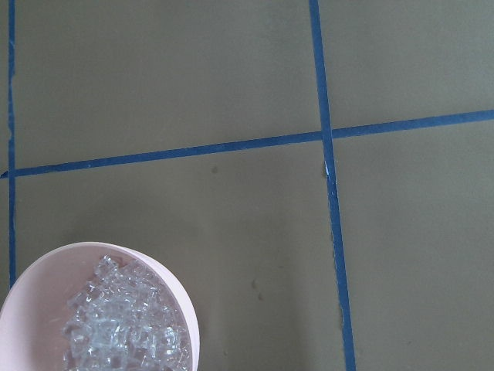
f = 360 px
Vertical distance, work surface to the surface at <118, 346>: 5.0 cm
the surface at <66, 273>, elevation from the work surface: 5.9 cm
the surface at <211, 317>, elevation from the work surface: 0.0 cm
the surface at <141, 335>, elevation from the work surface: 5.0 cm
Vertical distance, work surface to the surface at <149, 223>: 0.0 cm
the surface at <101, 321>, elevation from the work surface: 4.9 cm
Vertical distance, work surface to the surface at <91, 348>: 4.8 cm
